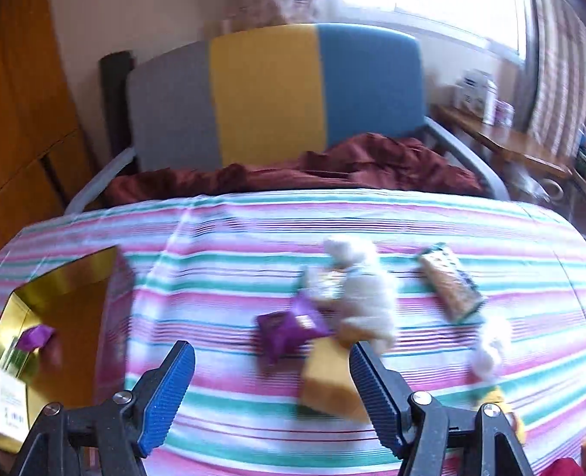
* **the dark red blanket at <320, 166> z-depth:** 22.7 inches
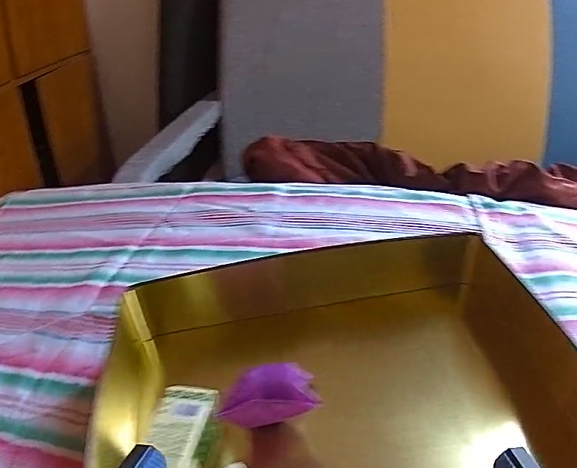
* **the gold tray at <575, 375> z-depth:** 8.6 inches
